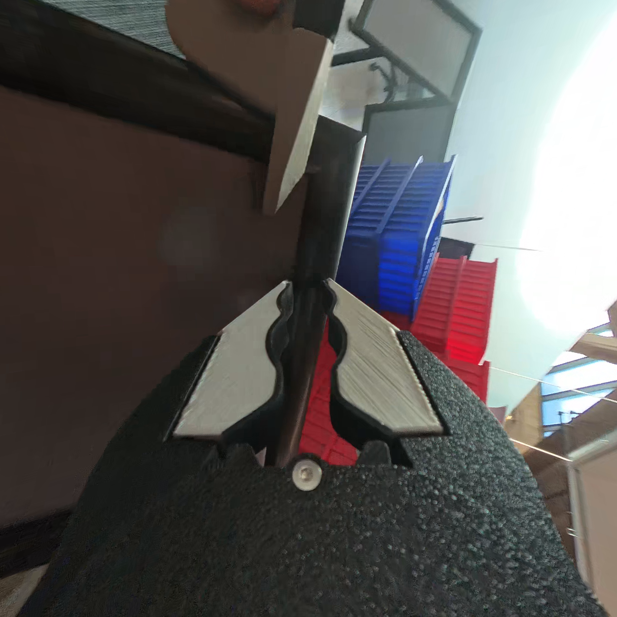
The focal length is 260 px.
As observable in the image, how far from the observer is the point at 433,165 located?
731 mm

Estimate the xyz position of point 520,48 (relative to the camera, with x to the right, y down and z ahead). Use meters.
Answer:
(0.657, -0.806, 0.806)

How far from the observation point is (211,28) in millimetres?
92

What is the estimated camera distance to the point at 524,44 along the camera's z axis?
2.618ft

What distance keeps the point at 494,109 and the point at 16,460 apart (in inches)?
54.17

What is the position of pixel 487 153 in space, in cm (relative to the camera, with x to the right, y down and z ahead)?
(70.1, -60.3, 101.5)

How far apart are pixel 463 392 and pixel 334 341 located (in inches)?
1.94

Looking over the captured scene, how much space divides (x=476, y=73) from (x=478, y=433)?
128.3 centimetres

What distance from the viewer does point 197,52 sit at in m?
0.094

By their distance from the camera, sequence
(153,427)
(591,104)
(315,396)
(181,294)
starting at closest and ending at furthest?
(153,427), (181,294), (315,396), (591,104)

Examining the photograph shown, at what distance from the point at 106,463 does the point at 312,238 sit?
0.390 ft

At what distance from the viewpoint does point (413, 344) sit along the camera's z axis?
9.1 cm

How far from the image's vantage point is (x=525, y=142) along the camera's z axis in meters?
0.944

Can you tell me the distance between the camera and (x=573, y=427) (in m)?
2.244

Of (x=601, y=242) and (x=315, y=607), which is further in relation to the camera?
(x=601, y=242)

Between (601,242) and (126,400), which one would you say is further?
(601,242)

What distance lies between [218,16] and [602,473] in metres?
3.176

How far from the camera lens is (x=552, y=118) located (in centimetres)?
87.2

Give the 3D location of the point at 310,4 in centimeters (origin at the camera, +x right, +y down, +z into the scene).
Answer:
(0.1, -9.7, 8.3)

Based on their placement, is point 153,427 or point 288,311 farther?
point 288,311

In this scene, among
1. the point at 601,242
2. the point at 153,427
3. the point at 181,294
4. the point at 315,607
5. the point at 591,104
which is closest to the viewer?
the point at 315,607

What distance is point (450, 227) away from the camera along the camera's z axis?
1233 mm
